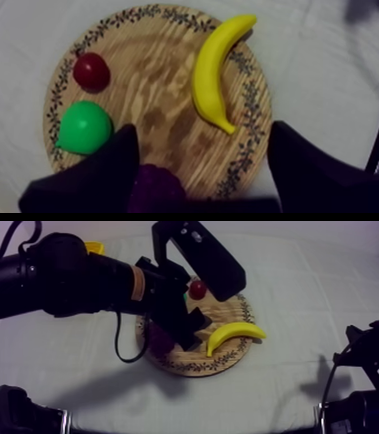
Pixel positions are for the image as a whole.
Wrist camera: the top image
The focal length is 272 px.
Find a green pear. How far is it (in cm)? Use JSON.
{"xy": [83, 128], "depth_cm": 30.9}
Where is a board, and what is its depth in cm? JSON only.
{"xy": [154, 69], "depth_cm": 37.4}
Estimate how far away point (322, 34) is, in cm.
36.8
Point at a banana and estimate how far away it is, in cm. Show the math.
Position in the image: (214, 76)
Endpoints: (210, 123), (229, 18)
Apparent size = √((229 - 210)² + (123 - 18)²) = 107 px
Real size ≈ 13.7 cm
Distance from the camera = focal length · real size / apparent size = 272 · 13.7 / 107 = 34.8 cm
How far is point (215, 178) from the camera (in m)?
0.311
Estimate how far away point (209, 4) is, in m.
0.413
